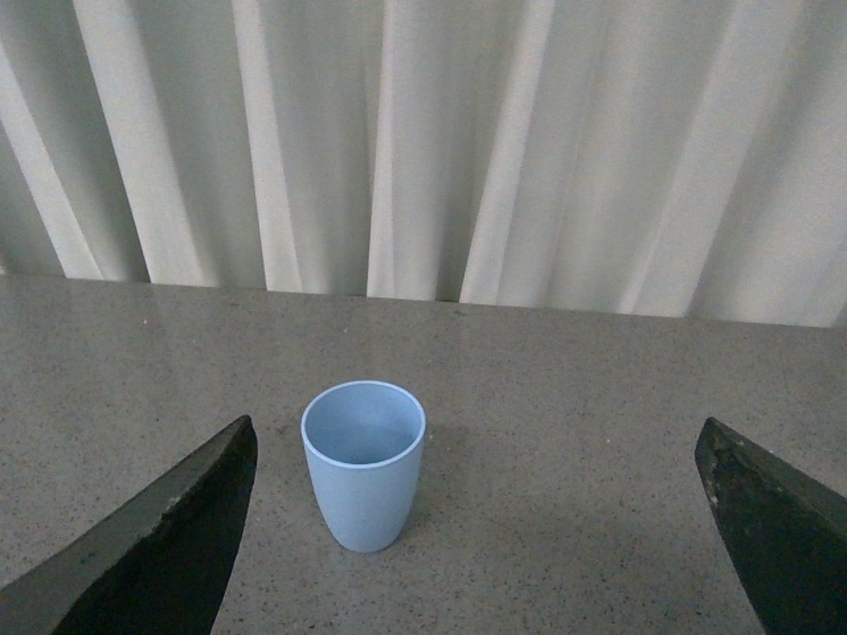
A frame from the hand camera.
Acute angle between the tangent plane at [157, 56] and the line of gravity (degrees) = 1
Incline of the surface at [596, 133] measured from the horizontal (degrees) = 88
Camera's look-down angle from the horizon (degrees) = 31
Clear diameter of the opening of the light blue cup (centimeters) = 8
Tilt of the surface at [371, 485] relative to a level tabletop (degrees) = 82
